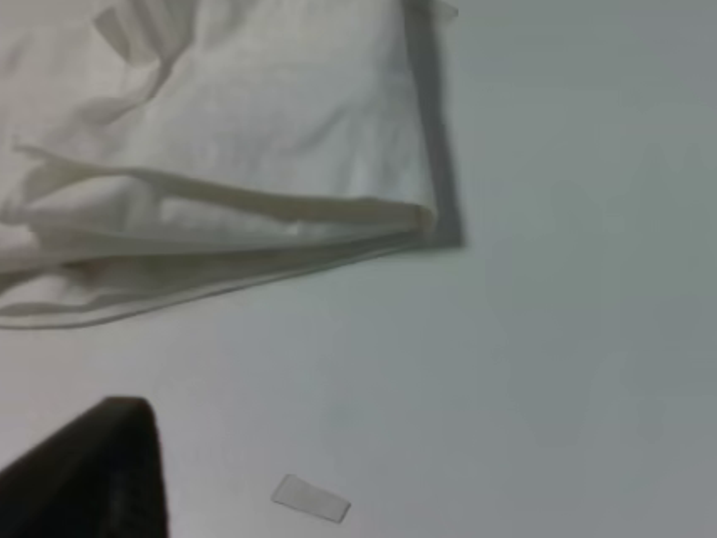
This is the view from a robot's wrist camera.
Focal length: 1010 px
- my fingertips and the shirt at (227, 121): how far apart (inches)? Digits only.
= 14.6
